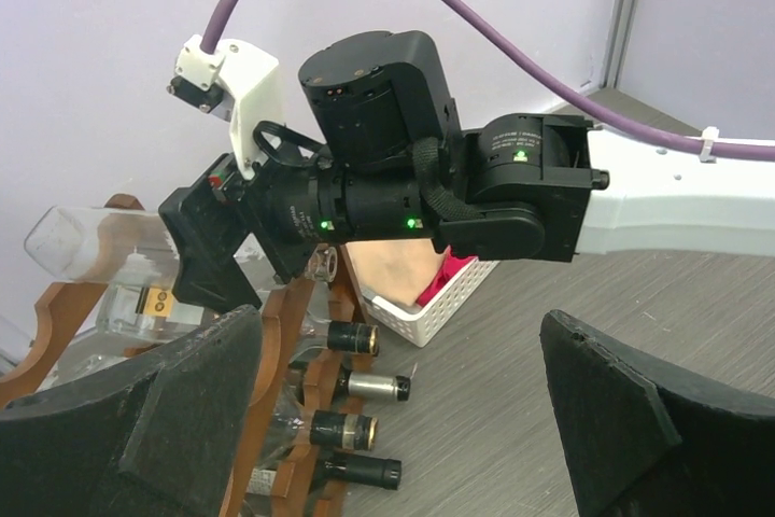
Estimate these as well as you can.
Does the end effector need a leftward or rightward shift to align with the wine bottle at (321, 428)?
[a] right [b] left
[b]
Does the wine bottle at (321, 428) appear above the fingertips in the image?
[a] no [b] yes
[a]
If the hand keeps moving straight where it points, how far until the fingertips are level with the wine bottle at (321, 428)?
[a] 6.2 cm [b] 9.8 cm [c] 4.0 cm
[a]
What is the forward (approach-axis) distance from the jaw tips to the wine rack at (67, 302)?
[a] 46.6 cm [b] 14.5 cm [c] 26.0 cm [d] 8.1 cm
[b]
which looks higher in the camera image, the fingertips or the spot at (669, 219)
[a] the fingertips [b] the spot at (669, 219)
[b]
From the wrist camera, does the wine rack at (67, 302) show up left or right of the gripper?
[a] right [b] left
[b]
